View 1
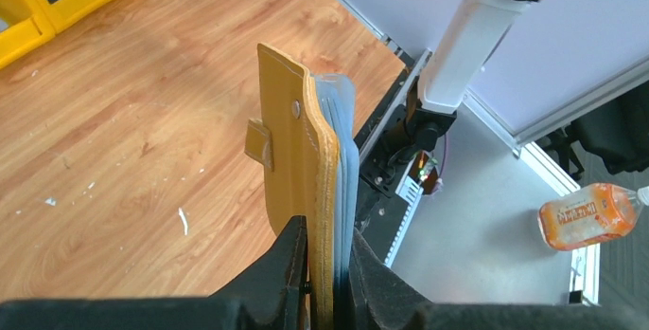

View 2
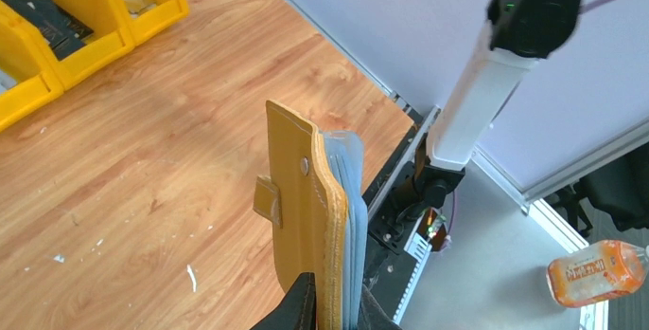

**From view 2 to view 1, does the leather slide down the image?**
no

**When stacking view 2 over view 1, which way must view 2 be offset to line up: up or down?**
up

